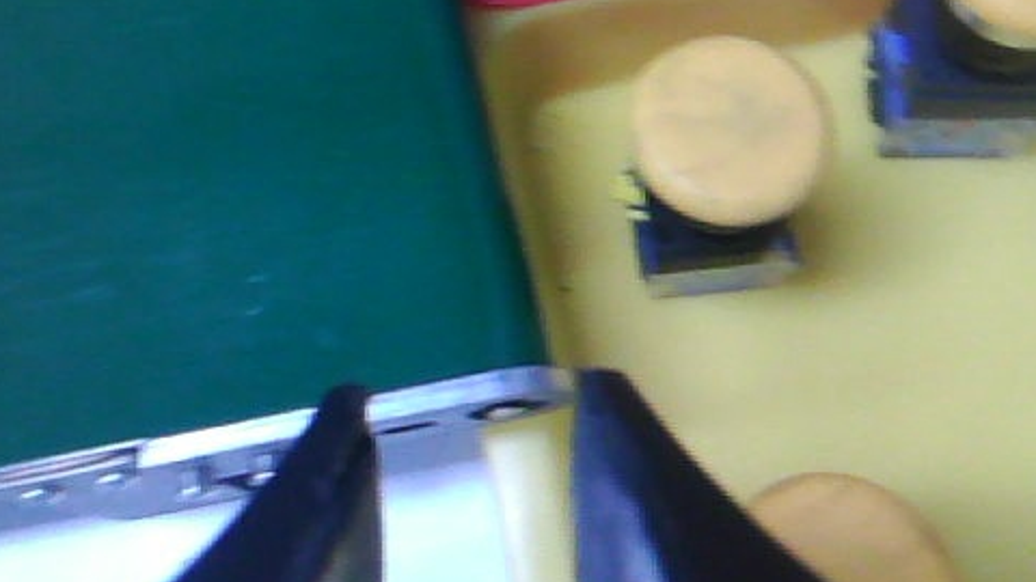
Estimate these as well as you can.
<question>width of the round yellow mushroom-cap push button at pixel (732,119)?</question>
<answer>roughly 3.5 cm</answer>
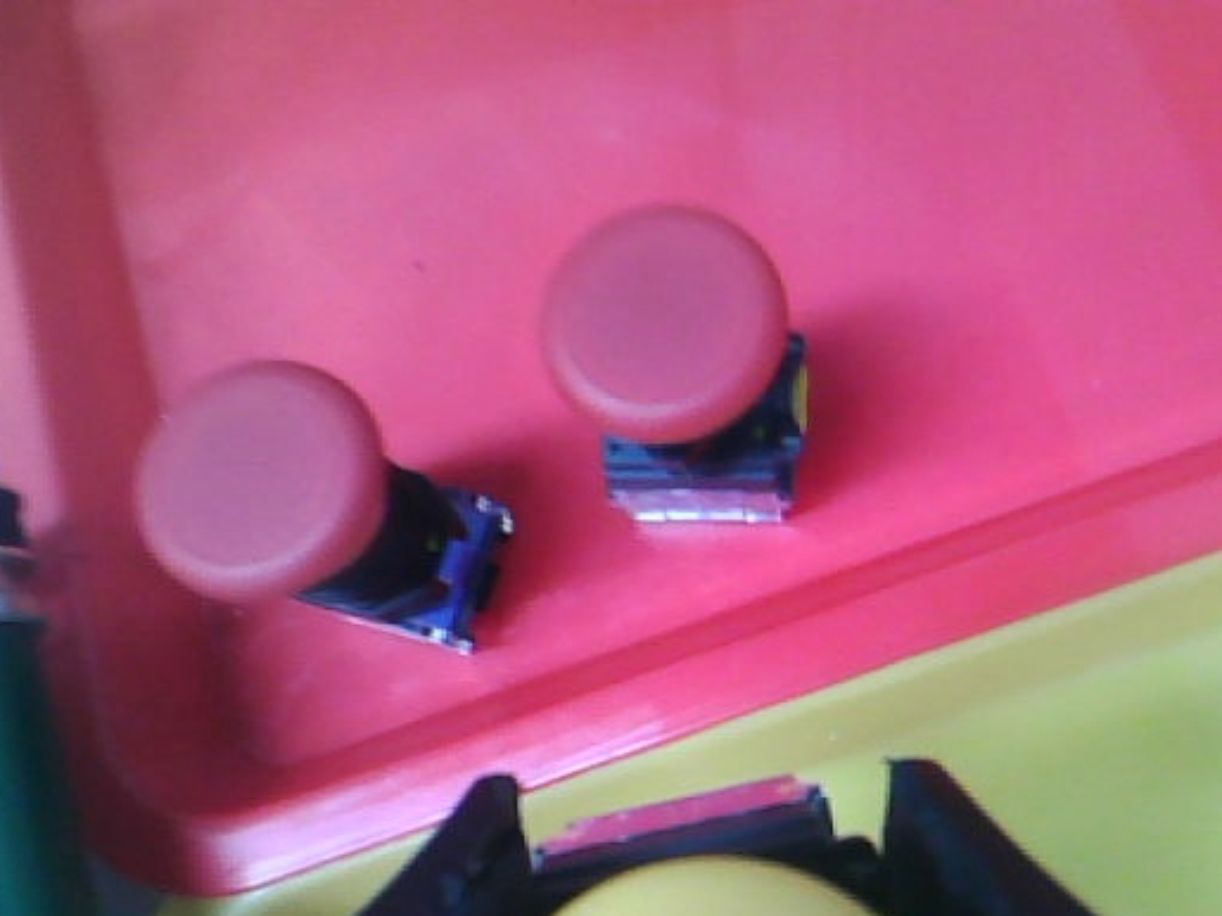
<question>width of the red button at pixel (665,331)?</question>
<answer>roughly 3.7 cm</answer>
